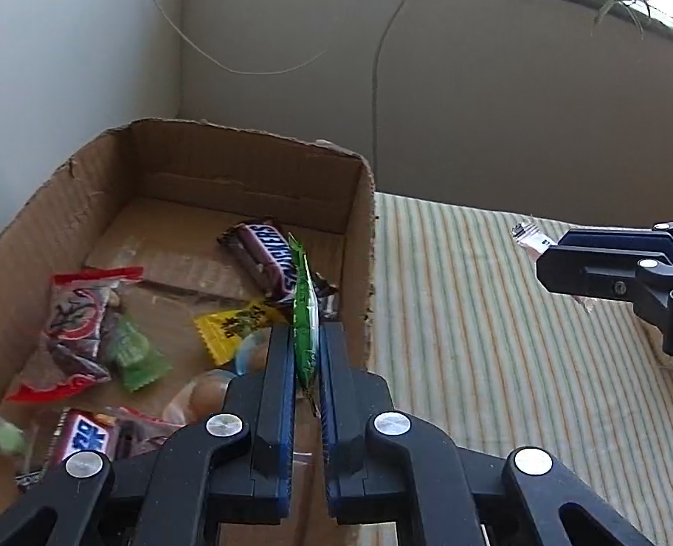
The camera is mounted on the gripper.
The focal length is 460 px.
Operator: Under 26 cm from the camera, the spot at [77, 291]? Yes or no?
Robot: yes
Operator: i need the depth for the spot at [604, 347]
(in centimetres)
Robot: Maybe 27 cm.
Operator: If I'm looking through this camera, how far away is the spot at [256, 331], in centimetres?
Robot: The spot at [256, 331] sits about 22 cm away.
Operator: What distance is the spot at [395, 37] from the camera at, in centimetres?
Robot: 56 cm, roughly.
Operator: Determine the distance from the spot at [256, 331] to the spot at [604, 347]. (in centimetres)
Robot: They're about 23 cm apart.
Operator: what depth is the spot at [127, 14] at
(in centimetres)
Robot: 38 cm or so.
